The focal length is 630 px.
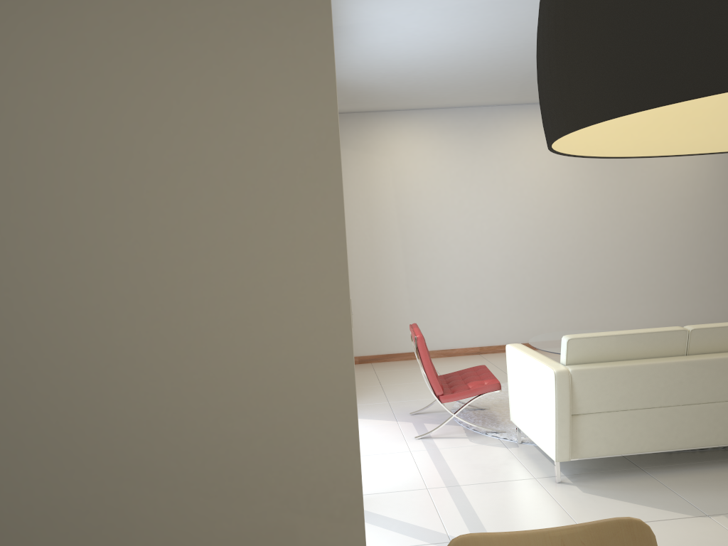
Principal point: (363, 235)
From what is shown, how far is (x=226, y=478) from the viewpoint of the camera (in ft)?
6.92

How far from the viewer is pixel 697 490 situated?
369cm

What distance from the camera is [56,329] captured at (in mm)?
2070

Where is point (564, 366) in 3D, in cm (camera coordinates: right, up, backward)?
(123, -80, -385)

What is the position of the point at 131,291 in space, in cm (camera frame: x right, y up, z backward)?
(-77, -18, -209)

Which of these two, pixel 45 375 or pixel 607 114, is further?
pixel 45 375

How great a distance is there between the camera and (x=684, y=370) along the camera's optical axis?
384cm

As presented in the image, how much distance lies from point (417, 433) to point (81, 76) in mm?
3915

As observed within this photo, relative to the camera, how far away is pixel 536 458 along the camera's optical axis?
4353 millimetres

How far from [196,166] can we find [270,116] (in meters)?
0.30

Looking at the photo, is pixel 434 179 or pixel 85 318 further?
pixel 434 179

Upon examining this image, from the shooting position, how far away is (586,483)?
12.8ft

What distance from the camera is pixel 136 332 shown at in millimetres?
2089

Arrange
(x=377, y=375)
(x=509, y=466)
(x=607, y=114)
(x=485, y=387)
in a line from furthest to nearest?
(x=377, y=375)
(x=485, y=387)
(x=509, y=466)
(x=607, y=114)

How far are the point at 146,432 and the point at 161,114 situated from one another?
1061mm

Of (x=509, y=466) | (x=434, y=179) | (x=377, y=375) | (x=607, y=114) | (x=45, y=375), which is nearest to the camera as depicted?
(x=607, y=114)

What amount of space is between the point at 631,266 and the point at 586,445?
4.96m

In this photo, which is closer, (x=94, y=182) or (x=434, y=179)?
(x=94, y=182)

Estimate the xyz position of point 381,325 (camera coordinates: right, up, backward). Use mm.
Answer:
(221, -1146, -8001)

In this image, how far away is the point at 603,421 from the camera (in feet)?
12.6

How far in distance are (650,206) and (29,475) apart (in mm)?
7986

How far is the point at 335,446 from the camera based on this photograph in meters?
2.14

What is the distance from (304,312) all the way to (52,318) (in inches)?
32.5
